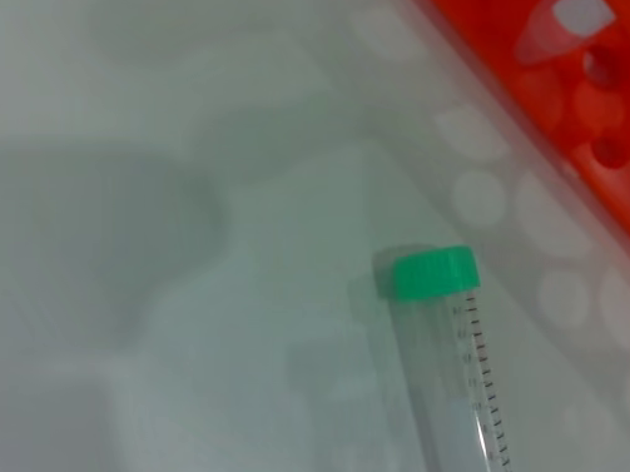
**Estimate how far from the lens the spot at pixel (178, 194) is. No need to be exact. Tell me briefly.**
The spot at pixel (178, 194) sits 186 mm from the camera.

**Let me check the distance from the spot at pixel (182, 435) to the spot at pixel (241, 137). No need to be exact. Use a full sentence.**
The spot at pixel (241, 137) lies at a distance from the spot at pixel (182, 435) of about 74 mm.

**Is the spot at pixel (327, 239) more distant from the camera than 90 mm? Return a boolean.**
True

